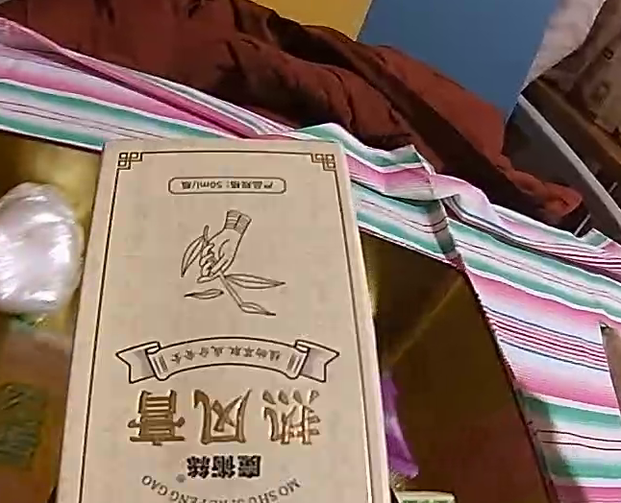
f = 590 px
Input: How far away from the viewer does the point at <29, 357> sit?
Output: ~0.183m.
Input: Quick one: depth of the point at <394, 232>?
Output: ~0.407m.
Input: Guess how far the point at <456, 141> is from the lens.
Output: ~0.618m.
